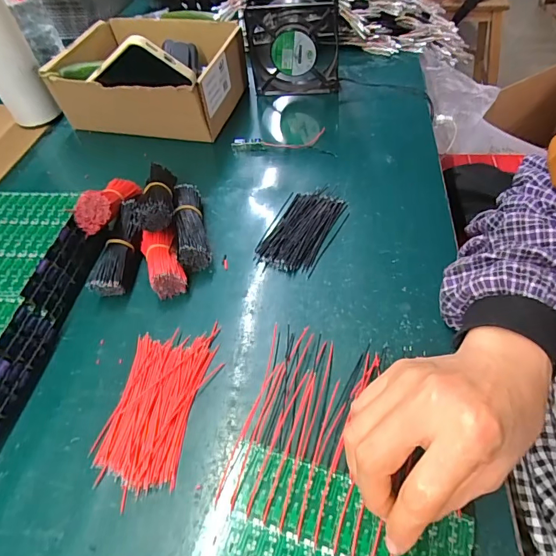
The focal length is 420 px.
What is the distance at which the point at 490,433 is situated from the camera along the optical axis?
20.4cm

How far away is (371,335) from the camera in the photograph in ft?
1.126

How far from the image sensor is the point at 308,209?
43.3cm

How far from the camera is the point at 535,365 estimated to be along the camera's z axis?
255 mm

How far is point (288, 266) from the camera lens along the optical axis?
0.394 meters

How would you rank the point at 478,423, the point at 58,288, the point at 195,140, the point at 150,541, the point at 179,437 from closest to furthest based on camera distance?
the point at 478,423 → the point at 150,541 → the point at 179,437 → the point at 58,288 → the point at 195,140

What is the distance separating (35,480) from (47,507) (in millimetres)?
22

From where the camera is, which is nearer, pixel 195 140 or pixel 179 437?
pixel 179 437

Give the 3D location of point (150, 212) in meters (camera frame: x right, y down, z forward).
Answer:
(-0.116, -0.062, 0.388)

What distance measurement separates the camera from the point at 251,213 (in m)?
0.447

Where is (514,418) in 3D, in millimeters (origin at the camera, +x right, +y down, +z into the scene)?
(125, 73, 220)

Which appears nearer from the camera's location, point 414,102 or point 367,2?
point 414,102

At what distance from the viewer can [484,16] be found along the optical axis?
1251mm

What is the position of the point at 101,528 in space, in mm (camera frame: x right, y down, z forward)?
(-111, 157, 286)

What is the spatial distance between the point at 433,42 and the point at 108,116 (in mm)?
502

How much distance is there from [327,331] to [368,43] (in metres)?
0.515

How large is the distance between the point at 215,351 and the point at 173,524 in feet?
0.392

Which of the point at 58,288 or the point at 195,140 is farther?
the point at 195,140

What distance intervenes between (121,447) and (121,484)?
0.023 meters

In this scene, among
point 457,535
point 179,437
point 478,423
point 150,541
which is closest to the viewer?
point 478,423

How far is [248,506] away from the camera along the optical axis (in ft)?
0.885

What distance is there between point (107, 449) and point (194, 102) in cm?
37.2

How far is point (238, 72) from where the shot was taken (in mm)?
571
